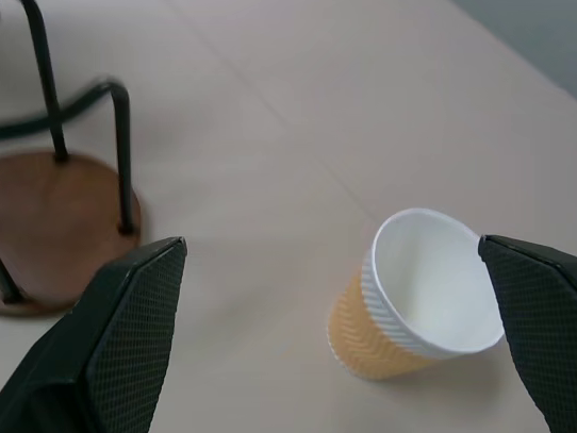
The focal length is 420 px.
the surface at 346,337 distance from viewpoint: 23.6 cm
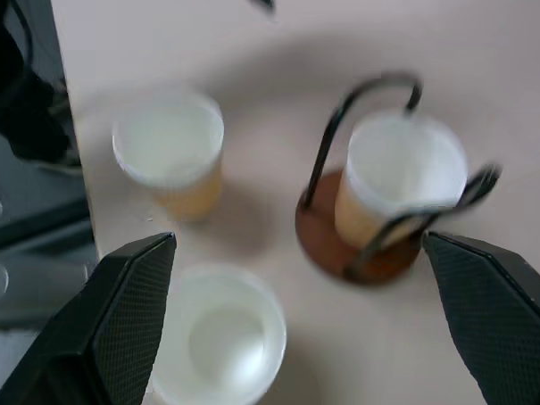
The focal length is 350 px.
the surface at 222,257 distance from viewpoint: 28.3 cm
